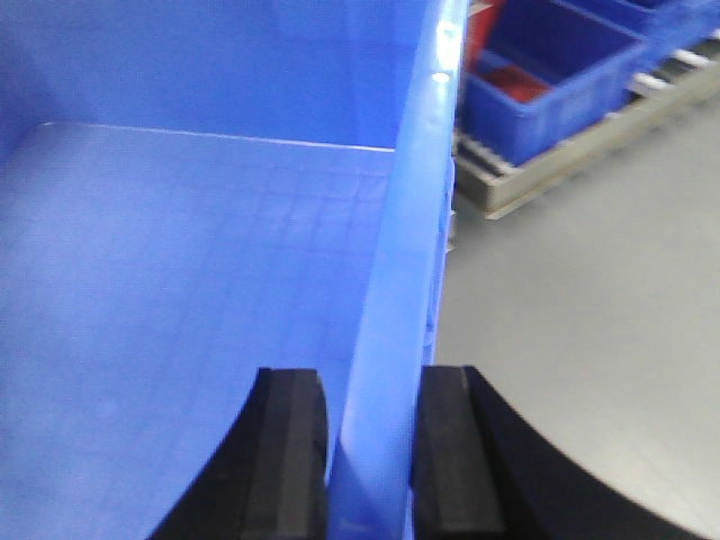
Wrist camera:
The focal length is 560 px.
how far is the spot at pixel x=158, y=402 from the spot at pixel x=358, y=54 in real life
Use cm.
22.2 cm
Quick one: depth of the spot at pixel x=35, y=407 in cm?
30.0 cm
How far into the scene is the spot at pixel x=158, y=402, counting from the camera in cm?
28.5 cm
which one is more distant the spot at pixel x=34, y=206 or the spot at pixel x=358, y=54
The spot at pixel x=34, y=206
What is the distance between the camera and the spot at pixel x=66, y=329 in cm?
32.3 cm
